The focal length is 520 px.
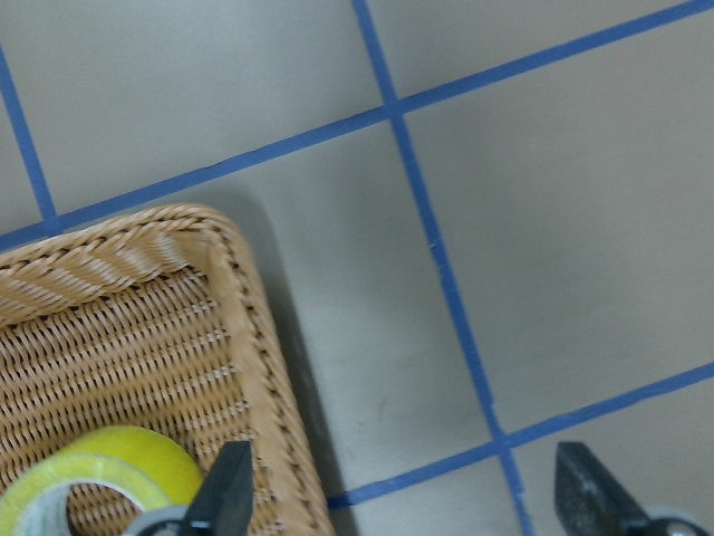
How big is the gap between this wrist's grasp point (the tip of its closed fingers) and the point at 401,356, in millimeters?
195

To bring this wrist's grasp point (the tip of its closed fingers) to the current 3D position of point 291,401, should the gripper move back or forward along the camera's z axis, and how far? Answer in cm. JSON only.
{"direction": "forward", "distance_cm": 13.0}

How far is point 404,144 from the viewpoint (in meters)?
0.351

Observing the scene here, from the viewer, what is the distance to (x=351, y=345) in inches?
13.91

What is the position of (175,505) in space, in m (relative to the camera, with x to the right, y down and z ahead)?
(-0.106, 0.136, 0.298)

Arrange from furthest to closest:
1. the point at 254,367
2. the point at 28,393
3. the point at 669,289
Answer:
the point at 669,289
the point at 28,393
the point at 254,367

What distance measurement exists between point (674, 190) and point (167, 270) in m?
0.348

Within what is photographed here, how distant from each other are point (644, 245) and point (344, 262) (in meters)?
0.208

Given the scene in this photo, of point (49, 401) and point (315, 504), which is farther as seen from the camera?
point (49, 401)

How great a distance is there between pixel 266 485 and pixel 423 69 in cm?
29.9

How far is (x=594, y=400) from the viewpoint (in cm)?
35.9

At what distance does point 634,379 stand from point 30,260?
0.386 meters

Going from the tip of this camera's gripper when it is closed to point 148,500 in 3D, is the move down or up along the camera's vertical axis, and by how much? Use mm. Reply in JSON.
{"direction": "down", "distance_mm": 74}

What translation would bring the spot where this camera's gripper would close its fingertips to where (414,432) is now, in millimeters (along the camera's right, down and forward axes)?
(25, 54, 196)

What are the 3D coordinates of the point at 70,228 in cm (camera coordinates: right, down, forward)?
(-19.4, -2.8, 34.6)

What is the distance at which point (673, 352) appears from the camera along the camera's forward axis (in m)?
0.360

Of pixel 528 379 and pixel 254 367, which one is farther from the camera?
pixel 528 379

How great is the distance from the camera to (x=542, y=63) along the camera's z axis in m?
0.352

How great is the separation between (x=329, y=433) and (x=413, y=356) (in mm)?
78

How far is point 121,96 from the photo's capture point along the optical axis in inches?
13.57

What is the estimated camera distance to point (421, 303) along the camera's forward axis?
0.354 metres

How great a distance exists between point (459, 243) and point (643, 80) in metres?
0.169

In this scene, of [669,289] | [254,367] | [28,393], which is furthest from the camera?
[669,289]

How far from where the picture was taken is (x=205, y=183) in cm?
34.8

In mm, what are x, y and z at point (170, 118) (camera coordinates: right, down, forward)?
(-127, -101, 346)

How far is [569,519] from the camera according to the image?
0.139m
